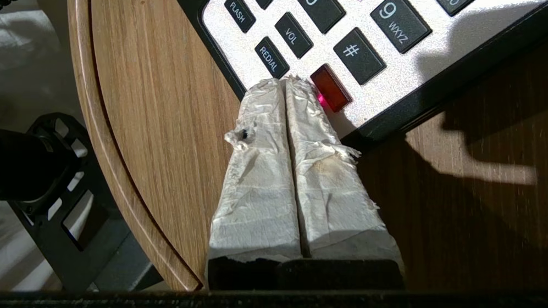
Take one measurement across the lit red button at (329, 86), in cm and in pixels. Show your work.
Physical size ≈ 1.5 cm
Opposite edges: (318, 69), (343, 107)
Apparent size = √((343 - 318)² + (107 - 69)²) = 45 px
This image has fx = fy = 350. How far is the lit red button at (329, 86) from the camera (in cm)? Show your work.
Distance from the camera = focal length × physical size / apparent size = 350 × 1.5 / 45 = 11.7 cm
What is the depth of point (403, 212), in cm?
14.4
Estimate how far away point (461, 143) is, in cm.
12.6
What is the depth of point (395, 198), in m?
0.145
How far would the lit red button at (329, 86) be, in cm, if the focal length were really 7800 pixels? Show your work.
Distance from the camera = focal length × physical size / apparent size = 7800 × 1.5 / 45 = 260.0 cm
